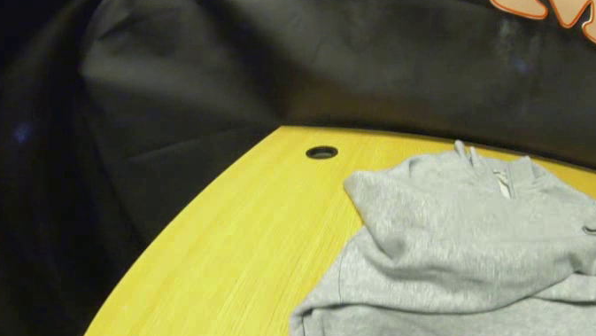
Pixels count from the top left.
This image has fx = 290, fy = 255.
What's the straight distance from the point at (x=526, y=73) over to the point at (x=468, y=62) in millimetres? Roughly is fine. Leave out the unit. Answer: 118
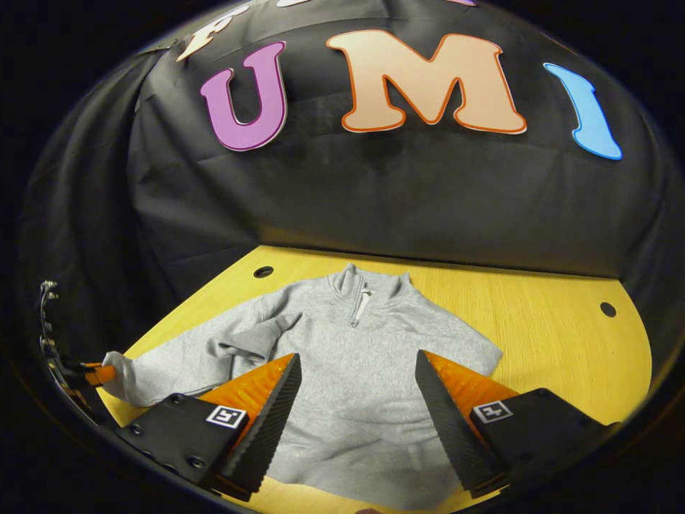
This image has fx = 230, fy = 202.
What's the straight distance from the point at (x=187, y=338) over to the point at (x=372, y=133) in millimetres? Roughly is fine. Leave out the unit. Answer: 590
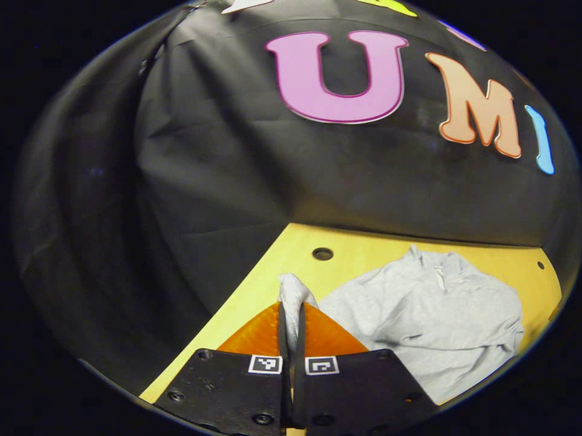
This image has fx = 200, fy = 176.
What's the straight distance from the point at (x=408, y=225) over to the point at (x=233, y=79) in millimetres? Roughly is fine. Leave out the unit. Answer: 643
